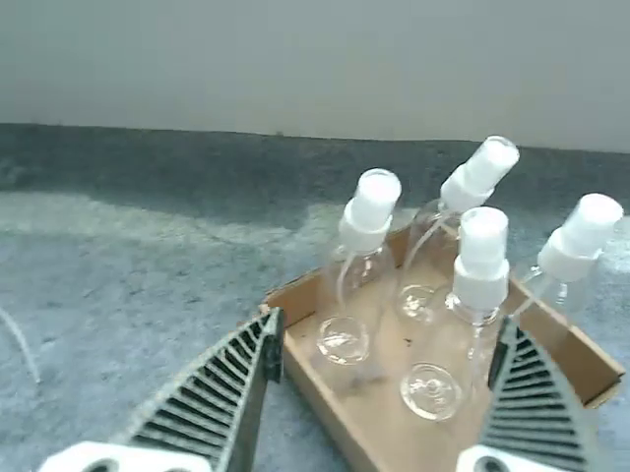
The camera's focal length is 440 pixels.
Question: Which one is less deep in the scene, pixel <170, 394> or the box located at <296, 292>?
Answer: Pixel <170, 394>.

Question: Which one is less deep in the scene, pixel <525, 443> or pixel <471, 413>?
Answer: Pixel <525, 443>.

Question: Which one is less deep in the scene, pixel <32, 78> or pixel <615, 279>?
Answer: Pixel <615, 279>.

